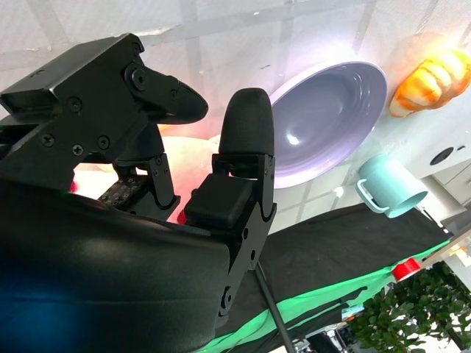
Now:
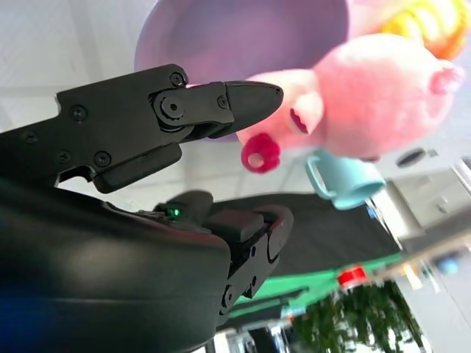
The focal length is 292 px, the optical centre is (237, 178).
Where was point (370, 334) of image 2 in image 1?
[431, 321]
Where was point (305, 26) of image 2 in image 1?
[350, 99]
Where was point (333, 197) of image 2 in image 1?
[386, 210]
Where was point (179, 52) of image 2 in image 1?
hidden
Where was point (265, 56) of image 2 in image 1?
[321, 123]
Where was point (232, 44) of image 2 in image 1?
[298, 123]
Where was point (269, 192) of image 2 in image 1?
[323, 212]
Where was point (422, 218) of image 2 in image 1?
[458, 195]
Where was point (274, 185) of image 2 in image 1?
[327, 206]
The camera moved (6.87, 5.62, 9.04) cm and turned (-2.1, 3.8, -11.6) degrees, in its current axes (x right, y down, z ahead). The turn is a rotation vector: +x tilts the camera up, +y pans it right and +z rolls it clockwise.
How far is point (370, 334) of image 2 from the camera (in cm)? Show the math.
Same point in image 1: (431, 321)
Lens distortion: small
Without the rotation = (431, 321) rotated by (2.1, -3.8, 11.6) degrees = (372, 335)
Shift in x = 372 - 370 = 2 px, too small to triangulate
Depth ≈ 356.0 cm
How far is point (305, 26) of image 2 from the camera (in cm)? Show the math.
Same point in image 1: (350, 99)
Lens distortion: small
Without the rotation = (350, 99) rotated by (2.1, -3.8, 11.6) degrees = (344, 112)
Shift in y = 112 - 26 = 86 px
Pixels from centre = 112 - 178 = -66 px
Depth = (focal length × move down - pixels from centre × move ahead) / shift = (292 × 5.62 - (-66) × 9.04) / 86 = (1641.04 - (-596.64)) / 86 = 2237.68 / 86 = 26.0 cm
